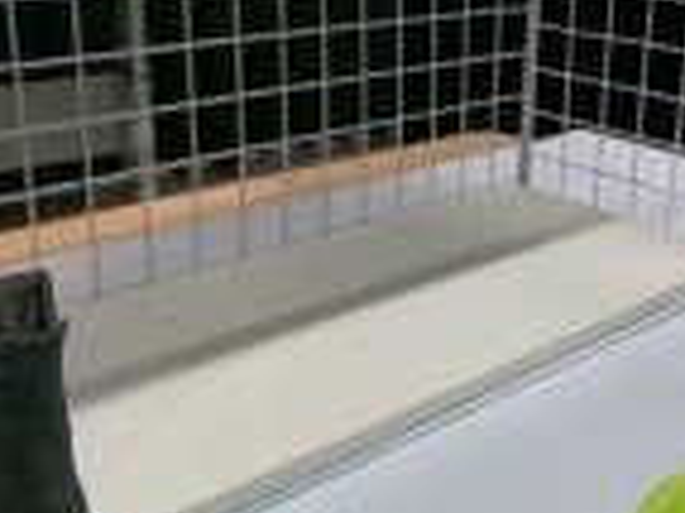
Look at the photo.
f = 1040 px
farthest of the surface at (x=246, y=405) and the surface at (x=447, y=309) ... the surface at (x=447, y=309)
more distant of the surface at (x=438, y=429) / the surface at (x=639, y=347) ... the surface at (x=639, y=347)
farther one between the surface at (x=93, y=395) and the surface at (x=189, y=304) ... the surface at (x=189, y=304)
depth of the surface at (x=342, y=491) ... 35.4 centimeters
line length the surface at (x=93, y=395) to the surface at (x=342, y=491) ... 9.8 centimeters
